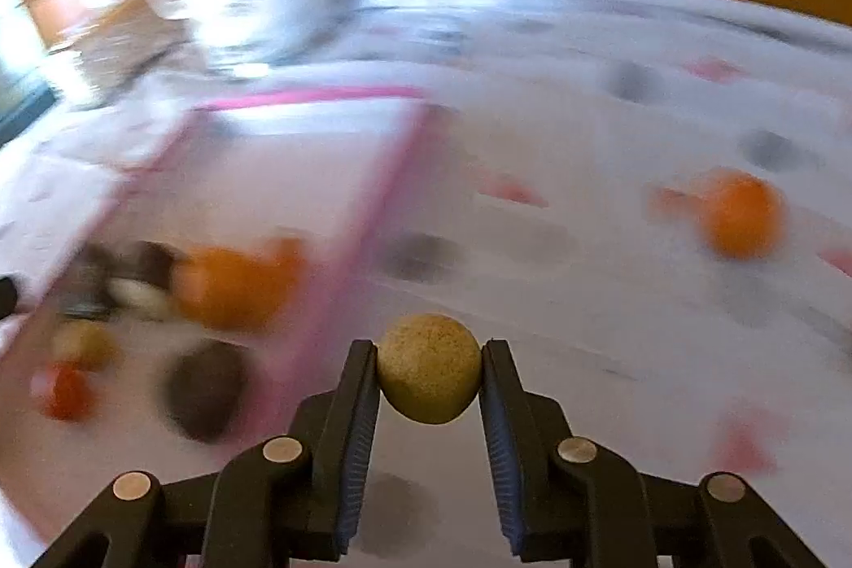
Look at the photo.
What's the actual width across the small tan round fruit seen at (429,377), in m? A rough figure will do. Around 0.02 meters across.
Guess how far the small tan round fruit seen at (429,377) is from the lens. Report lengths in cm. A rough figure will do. Roughly 10 centimeters from the viewpoint.
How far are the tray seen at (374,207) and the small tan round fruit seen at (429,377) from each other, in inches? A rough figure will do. About 5 inches.
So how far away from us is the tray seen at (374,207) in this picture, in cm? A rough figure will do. That's 22 centimeters.
